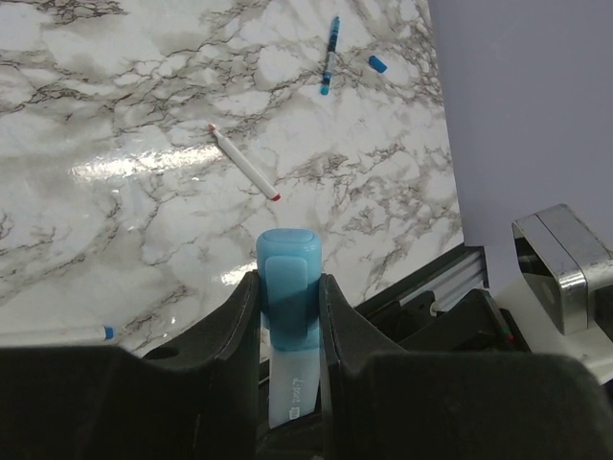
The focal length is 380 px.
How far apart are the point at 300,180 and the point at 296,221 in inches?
2.06

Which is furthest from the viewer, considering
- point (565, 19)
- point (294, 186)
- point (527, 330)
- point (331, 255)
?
point (565, 19)

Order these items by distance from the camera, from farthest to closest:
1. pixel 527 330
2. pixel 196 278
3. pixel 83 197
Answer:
pixel 196 278
pixel 83 197
pixel 527 330

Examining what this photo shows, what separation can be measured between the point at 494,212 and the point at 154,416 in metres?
0.81

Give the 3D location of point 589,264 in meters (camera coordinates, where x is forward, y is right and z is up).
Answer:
(0.140, 0.106, -0.011)

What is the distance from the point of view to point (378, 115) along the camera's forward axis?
1.895ft

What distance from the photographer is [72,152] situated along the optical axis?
30.9 centimetres

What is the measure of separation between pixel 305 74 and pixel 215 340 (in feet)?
1.51

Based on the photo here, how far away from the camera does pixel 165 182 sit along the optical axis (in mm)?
360

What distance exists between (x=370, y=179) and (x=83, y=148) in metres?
0.38

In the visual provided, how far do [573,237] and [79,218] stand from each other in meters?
0.34

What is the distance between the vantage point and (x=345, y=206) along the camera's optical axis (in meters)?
0.53

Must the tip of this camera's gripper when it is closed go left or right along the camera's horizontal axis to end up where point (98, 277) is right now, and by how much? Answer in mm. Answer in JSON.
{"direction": "left", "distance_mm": 176}

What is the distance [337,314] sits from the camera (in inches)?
3.86

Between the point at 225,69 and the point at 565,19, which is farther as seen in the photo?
the point at 565,19

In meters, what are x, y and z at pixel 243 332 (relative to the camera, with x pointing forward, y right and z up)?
(0.088, -0.015, -0.023)

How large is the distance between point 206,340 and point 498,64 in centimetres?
76.7

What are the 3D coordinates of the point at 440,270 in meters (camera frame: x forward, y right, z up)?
(0.695, 0.243, -0.067)

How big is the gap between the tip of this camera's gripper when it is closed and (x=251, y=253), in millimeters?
281

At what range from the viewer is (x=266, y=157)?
0.44 m

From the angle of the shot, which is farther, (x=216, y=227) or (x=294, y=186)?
(x=294, y=186)

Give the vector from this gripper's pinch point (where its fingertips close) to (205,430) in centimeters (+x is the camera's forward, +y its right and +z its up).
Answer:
(-10.7, -0.5, -0.3)

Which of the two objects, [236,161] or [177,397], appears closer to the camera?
[177,397]

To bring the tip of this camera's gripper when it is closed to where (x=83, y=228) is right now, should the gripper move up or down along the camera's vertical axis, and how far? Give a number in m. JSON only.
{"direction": "up", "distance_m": 0.024}

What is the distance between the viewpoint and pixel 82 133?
1.032 feet

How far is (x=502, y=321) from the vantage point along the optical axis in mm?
181

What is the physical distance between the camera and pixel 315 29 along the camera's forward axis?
492 millimetres
